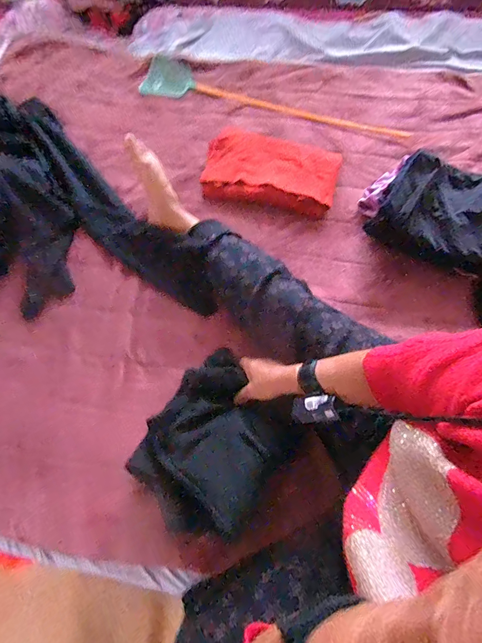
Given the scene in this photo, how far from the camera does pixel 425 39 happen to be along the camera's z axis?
89.8 cm

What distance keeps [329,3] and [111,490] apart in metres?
1.518

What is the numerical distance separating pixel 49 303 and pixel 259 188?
1.770 ft

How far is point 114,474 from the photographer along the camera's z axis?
1.922 feet

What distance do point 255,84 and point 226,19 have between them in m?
0.244

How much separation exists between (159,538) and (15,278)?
62.4 centimetres

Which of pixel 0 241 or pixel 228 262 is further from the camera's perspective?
pixel 0 241

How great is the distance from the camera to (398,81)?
0.904 metres

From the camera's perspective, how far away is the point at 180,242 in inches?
27.31

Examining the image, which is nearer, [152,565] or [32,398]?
[152,565]

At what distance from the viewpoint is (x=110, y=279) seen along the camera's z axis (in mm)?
728

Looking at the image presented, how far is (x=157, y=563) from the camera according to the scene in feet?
1.801

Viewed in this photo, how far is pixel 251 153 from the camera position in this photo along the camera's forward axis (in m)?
0.805

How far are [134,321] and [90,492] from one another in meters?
0.329

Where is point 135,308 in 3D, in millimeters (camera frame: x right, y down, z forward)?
(-229, -29, 705)

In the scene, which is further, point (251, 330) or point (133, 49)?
point (133, 49)

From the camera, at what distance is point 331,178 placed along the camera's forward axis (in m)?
0.752

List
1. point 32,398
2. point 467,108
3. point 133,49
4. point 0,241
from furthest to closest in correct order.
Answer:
1. point 133,49
2. point 467,108
3. point 0,241
4. point 32,398

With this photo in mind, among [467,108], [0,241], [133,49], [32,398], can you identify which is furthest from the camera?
[133,49]

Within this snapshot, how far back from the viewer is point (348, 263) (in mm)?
719

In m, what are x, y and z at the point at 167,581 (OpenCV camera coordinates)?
(-0.123, 0.437, 0.545)

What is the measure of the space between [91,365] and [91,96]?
774mm

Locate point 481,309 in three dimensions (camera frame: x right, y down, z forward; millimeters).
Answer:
(470, -23, 632)
